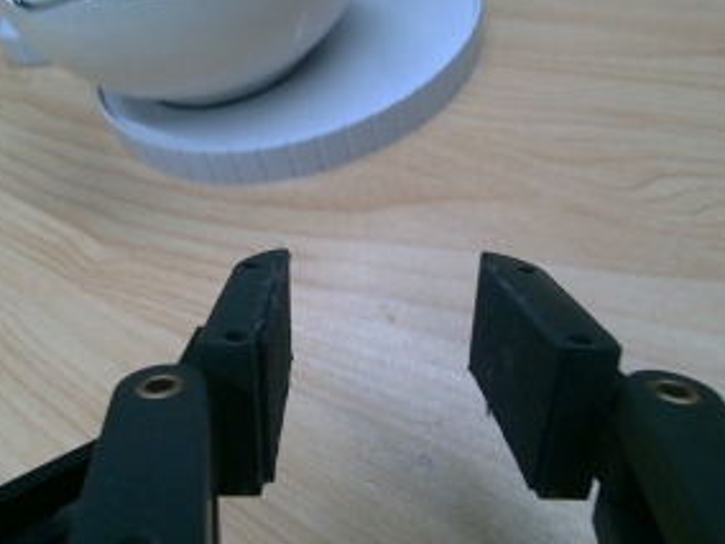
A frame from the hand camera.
Q1. How big is the depth gap between the surface at (37, 77) and the smooth curved bowl located at (182, 37)? Give it in millimetres. Number only.
A1. 110

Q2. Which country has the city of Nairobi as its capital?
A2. Nairobi is the capital of Kenya.

Q3. Could you figure out which of the surface at (218, 374) and the surface at (422, 108) is farther away?
A3. surface at (422, 108)

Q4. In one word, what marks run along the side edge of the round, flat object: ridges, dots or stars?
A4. Ridges

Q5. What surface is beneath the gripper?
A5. A light, wood-look surface

Q6. How long would a straight line from the smooth curved bowl located at (182, 37) to the surface at (218, 374) be? Give it in millimetres. Number only.
A6. 125

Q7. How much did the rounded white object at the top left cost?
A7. I can't tell its price from the photo.

